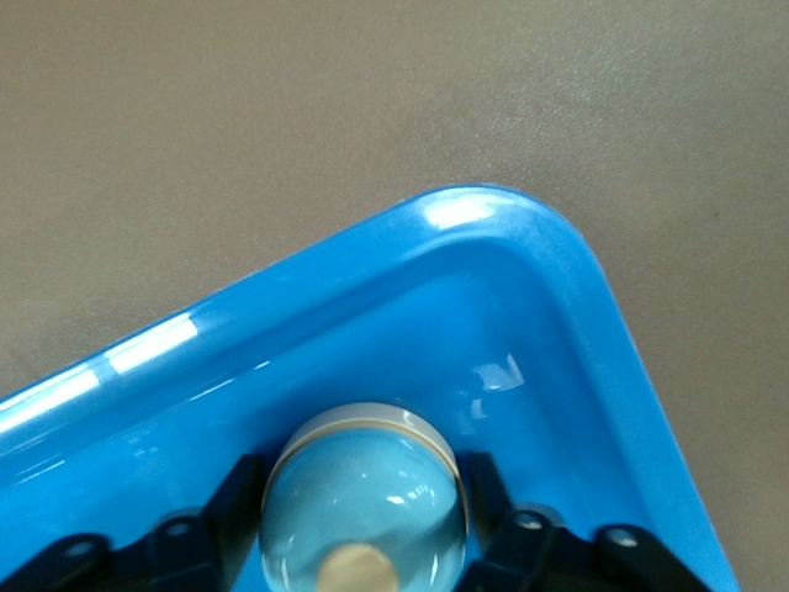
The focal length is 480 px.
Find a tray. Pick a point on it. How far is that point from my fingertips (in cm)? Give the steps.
Where the fingertips would meet: pixel (365, 471), depth ≈ 16.4 cm
Tray: pixel (461, 307), depth ≈ 14.9 cm
Forward = object depth - fingertip depth = 14.9 - 16.4 = -1.5 cm
Right of the fingertips ≈ 3.1 cm
Down from the fingertips ≈ -5.7 cm
Total distance = sqrt(forward^2 + right^2 + down^2) = sqrt((-1.5)^2 + 3.1^2 + (-5.7)^2) = 6.7 cm
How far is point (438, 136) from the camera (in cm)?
14.9
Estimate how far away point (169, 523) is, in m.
0.111
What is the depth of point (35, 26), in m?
0.141
